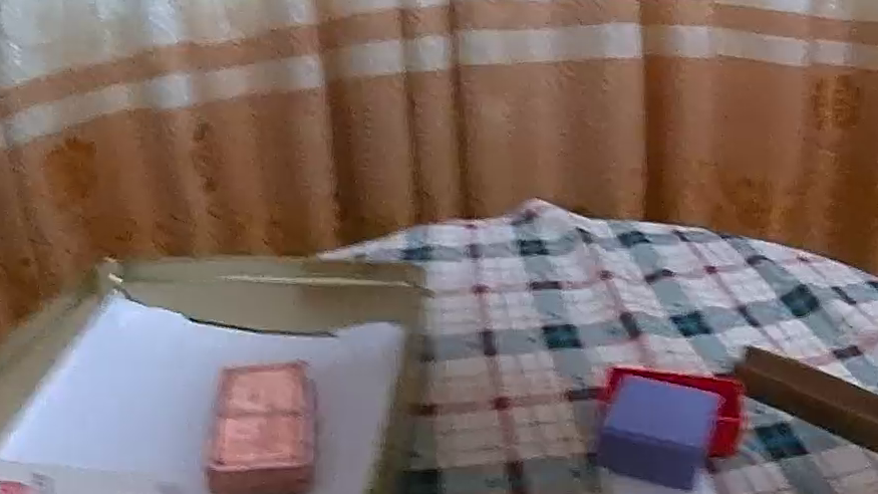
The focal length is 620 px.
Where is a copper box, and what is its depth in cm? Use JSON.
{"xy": [261, 416], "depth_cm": 24.9}
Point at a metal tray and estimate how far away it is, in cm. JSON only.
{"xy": [250, 285], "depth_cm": 33.3}
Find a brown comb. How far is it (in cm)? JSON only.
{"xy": [823, 411], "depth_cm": 24.1}
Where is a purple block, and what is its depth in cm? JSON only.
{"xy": [657, 432], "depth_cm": 20.0}
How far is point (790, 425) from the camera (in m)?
0.25
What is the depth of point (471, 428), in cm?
27.6
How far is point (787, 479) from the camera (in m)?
0.22
